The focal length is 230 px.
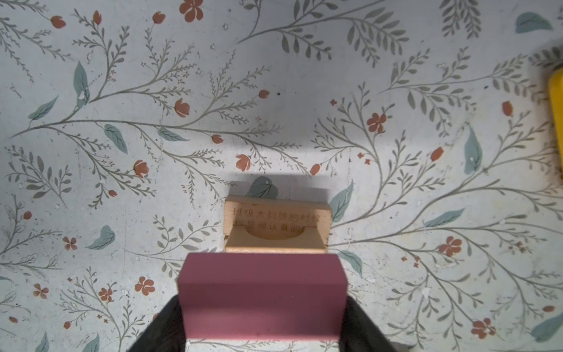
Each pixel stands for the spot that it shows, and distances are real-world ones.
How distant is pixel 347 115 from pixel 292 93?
4.1 cm

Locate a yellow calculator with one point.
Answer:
(561,135)

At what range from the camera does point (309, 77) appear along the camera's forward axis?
159mm

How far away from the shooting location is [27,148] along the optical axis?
0.16 metres

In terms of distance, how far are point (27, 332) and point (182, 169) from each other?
0.689 feet

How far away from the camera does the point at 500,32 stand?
0.16 meters

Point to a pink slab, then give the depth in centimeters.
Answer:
(261,292), 8.4 centimeters

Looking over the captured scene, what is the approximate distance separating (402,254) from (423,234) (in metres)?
0.02

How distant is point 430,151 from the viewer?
0.17 m

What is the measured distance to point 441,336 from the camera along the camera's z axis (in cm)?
20.1

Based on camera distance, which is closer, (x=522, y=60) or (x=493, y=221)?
(x=522, y=60)

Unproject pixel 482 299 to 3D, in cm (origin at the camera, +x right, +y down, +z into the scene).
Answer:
(15.7, 9.1, 19.5)

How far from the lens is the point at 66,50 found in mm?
149

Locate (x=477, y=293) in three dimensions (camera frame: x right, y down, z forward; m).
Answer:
(0.153, 0.087, 0.194)

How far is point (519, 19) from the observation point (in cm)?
15.6

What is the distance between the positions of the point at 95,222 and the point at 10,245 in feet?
0.26

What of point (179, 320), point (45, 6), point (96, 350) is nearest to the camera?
point (179, 320)

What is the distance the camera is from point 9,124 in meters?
0.16

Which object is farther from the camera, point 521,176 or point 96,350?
point 96,350
